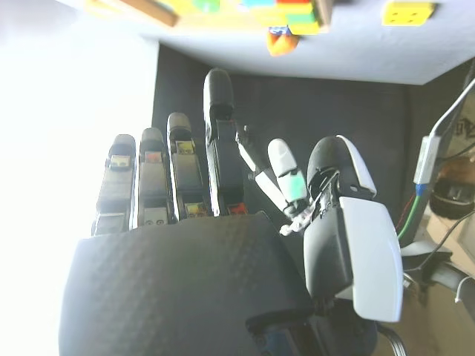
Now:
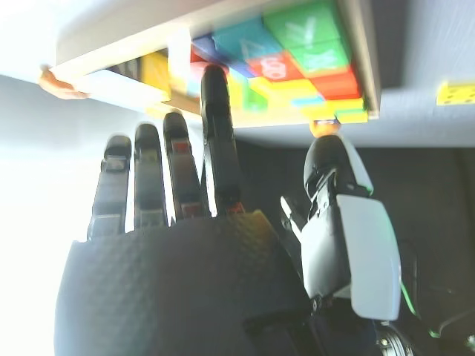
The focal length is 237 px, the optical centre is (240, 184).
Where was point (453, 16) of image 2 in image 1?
out of view
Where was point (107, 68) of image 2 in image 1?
out of view
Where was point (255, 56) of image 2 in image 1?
out of view
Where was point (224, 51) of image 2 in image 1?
out of view
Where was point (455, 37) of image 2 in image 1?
out of view
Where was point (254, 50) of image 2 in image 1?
out of view
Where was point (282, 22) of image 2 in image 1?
out of view
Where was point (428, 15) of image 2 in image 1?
out of view
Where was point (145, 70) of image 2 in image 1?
out of view
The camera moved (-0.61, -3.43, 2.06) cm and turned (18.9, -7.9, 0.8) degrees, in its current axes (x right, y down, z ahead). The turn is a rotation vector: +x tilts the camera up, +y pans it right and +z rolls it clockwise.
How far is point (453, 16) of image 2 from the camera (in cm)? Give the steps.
Same point in image 1: out of view, so can't triangulate
Estimated depth ≈ 15.7 cm
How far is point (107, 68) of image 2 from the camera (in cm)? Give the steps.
Same point in image 1: out of view, so can't triangulate
Estimated depth ≈ 17.7 cm
